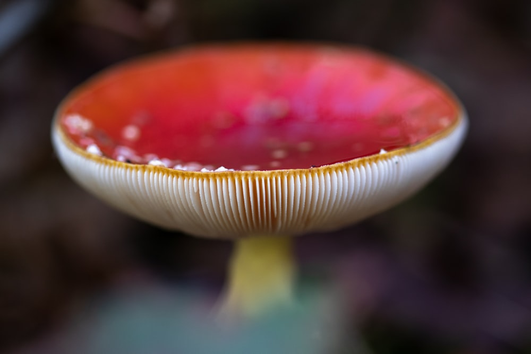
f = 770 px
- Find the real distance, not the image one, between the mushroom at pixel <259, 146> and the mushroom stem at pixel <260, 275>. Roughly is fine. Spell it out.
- four centimetres
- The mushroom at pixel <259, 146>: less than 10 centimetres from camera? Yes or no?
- no
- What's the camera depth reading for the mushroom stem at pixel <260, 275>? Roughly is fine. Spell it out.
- nineteen centimetres
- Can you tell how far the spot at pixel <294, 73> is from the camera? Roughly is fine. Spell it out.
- twenty centimetres
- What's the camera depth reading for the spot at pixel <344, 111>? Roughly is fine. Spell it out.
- nineteen centimetres
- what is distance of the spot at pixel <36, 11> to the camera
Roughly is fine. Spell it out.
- twenty-two centimetres
